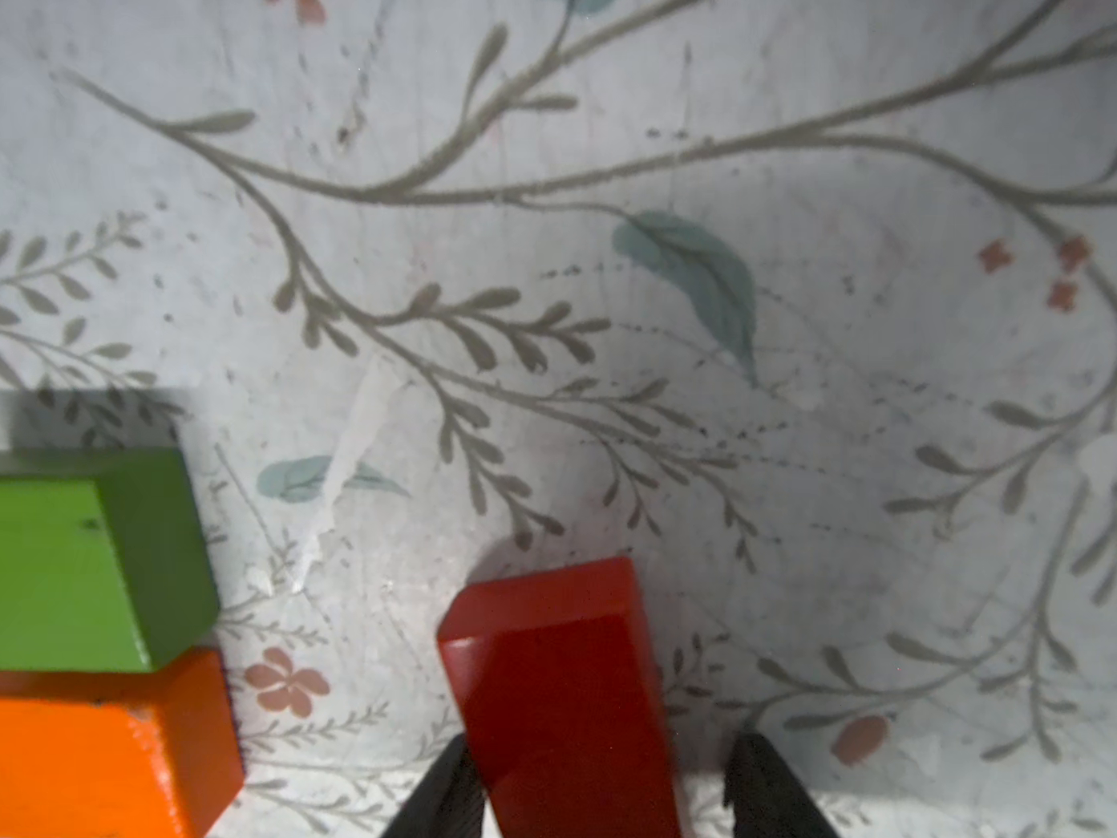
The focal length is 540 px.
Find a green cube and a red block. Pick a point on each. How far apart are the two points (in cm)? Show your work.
Green cube: at (58, 540), depth: about 7.5 cm
Red block: at (544, 640), depth: about 7.6 cm
Gap across the image: about 6.9 cm
Depth gap = 7.6 - 7.5 = 0.1 cm
Straight-line distance = sqrt(gap across the image^2 + depth gap^2) = sqrt(6.9^2 + 0.1^2) = 6.9 cm
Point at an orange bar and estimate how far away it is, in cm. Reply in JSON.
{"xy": [37, 757], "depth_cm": 8.8}
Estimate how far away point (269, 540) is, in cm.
9.0
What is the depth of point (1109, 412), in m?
0.076
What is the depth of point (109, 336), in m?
0.082
